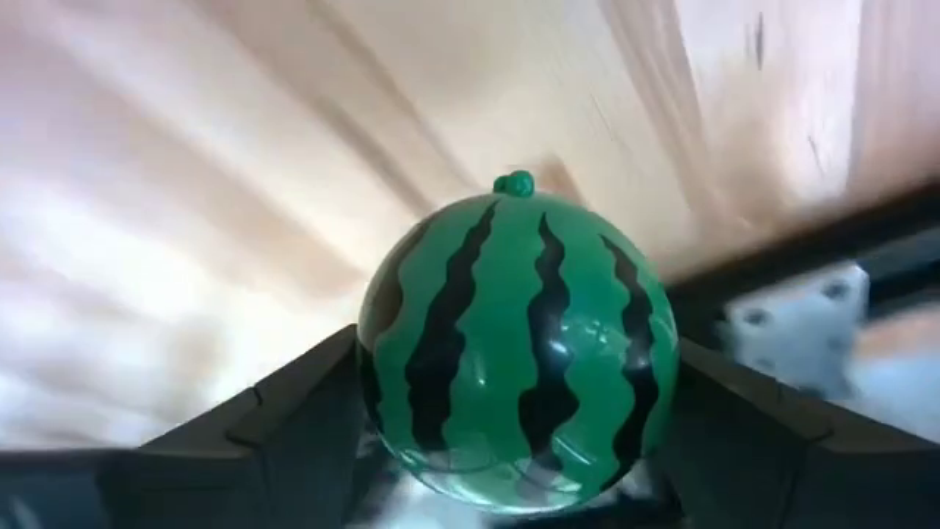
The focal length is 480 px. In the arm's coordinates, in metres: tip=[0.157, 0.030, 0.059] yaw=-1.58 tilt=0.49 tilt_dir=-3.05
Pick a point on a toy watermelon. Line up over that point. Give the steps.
Toy watermelon: at (513, 346)
Going straight down, the gripper lands at: (489, 162)
Gap right in the picture ≈ -0.004 m
Gap up in the picture ≈ 0.034 m, ignoring height (the point only appears below the landing spot because of the viewpoint)
Picture right, in the arm's axes = (cos(yaw), sin(yaw)) = (cos(-1.58), sin(-1.58)) = (-0.009, -1.000)
Picture up, in the arm's axes = (-sin(yaw), cos(yaw)) = (1.000, -0.009)
Move = gap right × picture right + gap up × picture up = -0.004 × (-0.009, -1.000) + 0.034 × (1.000, -0.009) = (0.034, 0.004) m
Goal = tip + move = (0.157, 0.030) + (0.034, 0.004) = (0.191, 0.034) m
Length of the move = √(0.034² + 0.004²) = 0.034 m
Lined up to begin with (within 0.02 m)? 0.034 ≥ 0.02, so no
